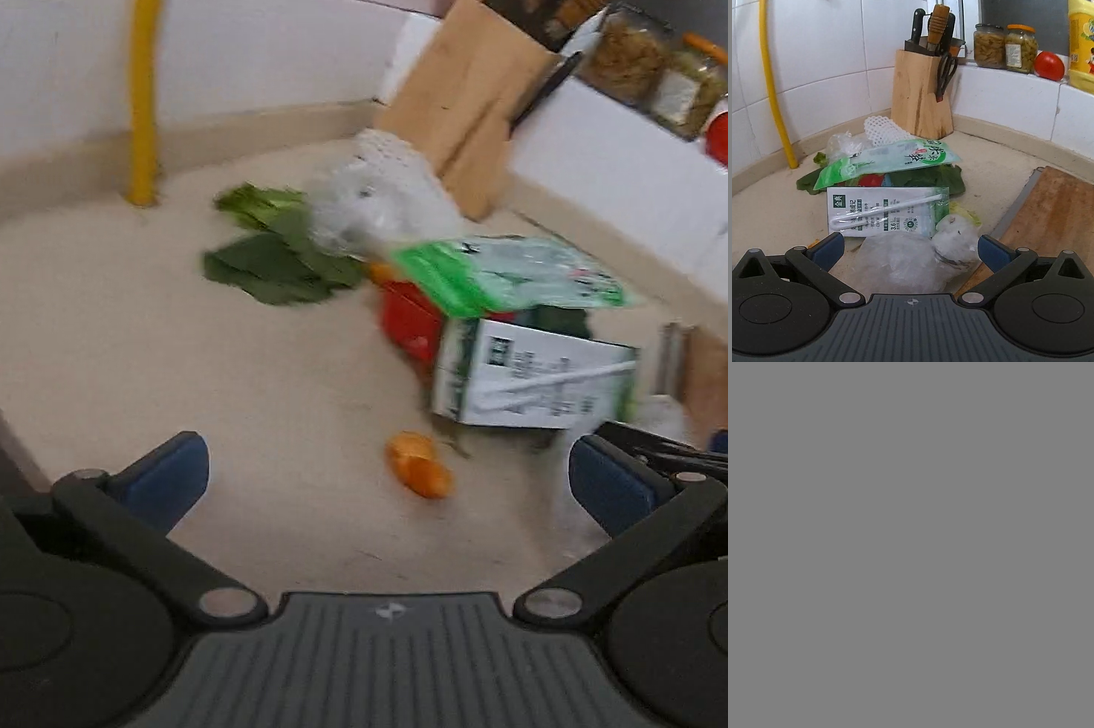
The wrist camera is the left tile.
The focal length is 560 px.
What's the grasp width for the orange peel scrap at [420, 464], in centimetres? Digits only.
2.3
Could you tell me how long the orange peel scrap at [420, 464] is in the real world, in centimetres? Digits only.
3.7
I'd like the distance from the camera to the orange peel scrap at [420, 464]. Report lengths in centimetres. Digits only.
25.6
